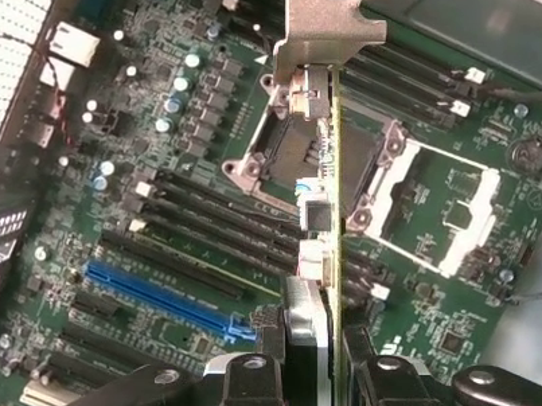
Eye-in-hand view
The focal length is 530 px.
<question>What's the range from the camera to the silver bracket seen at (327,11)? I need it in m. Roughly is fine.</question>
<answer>0.12 metres</answer>
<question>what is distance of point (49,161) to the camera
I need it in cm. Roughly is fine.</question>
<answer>31 centimetres</answer>
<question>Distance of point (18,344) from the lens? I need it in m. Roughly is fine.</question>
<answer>0.33 metres</answer>
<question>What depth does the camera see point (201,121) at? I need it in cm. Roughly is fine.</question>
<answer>31 centimetres</answer>
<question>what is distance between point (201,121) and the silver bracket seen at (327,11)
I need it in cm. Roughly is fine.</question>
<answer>19 centimetres</answer>
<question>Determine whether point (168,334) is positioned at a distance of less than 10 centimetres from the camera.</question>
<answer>nope</answer>
